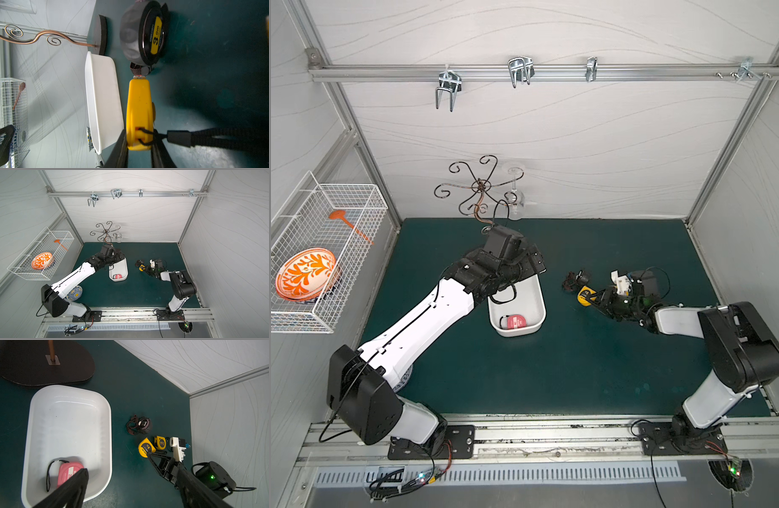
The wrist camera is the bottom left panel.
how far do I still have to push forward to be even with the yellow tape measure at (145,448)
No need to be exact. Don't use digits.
twenty centimetres
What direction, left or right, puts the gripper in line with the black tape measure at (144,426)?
right
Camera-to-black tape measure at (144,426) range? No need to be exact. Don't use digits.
thirty-five centimetres
